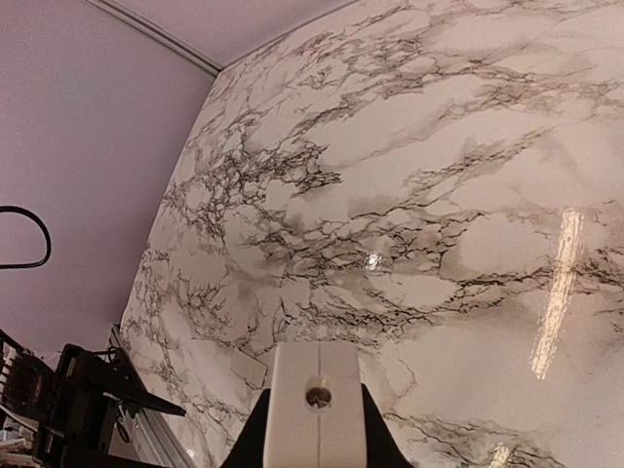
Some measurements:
the point at column 215, row 371 z distance from camera (cm): 37.5
direct distance the point at column 530, row 147–the point at column 293, row 33 (cm): 50.5
distant one of the point at column 196, row 131, the point at column 293, row 33: point at column 196, row 131
the point at column 530, row 147 depth value (cm): 20.2
estimated 3D distance, the point at column 215, row 371 to the point at column 196, row 131 (cm): 55.5
depth margin the point at column 129, row 260 over the point at column 246, row 124 (cm): 20.6
